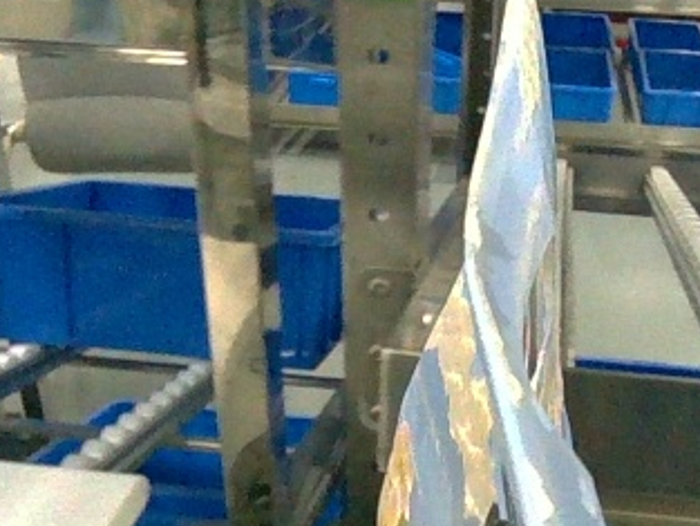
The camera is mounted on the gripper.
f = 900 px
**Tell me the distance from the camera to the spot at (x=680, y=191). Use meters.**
1.100 m

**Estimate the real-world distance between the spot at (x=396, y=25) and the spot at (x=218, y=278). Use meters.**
0.191 m

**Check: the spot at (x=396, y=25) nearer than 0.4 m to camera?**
no

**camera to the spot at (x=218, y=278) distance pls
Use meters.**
0.584 m

